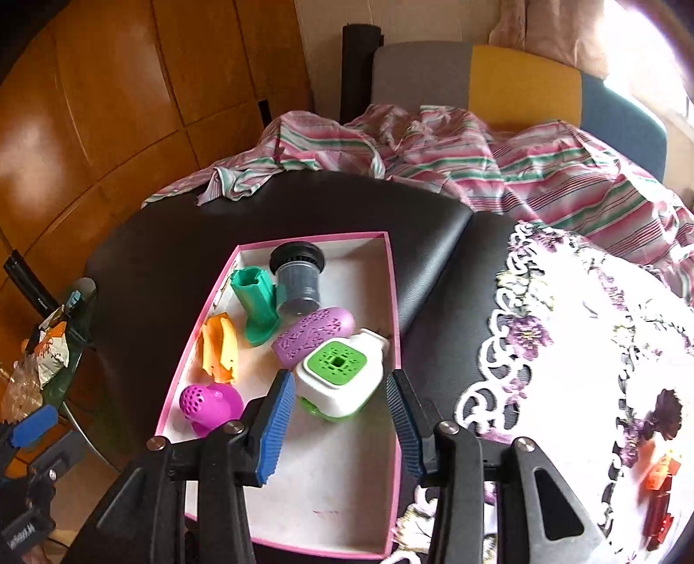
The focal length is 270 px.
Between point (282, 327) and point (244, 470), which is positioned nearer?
point (244, 470)

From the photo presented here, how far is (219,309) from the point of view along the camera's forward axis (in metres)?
0.28

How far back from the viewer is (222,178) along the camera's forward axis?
20.03 inches

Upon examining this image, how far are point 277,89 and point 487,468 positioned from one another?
144.5cm

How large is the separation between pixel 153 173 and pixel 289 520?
1056mm

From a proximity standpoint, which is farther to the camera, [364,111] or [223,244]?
[364,111]

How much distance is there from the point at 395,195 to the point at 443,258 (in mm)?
171

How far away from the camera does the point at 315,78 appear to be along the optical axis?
3.777 ft

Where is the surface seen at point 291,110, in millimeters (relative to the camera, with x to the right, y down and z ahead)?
(-273, -889, 1157)

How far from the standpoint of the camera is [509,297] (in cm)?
25.4

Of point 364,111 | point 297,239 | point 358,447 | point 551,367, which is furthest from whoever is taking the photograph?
point 364,111

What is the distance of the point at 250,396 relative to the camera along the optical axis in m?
0.21

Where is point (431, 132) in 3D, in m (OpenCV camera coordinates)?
(0.232, -0.416, 0.635)

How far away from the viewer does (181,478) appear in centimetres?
5.4

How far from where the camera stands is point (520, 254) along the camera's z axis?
300 millimetres

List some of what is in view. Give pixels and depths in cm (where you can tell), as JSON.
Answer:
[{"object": "magenta perforated toy", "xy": [211, 403], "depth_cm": 17.2}, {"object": "white lace cloth", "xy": [587, 348]}, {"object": "pink-rimmed white tray", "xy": [392, 304], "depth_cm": 22.1}, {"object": "purple egg", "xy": [314, 335], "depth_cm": 21.3}, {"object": "grey cylinder", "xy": [298, 283], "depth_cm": 24.2}, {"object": "green cup", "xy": [255, 300], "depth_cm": 23.5}]

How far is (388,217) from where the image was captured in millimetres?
389

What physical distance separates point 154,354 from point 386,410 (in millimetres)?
275
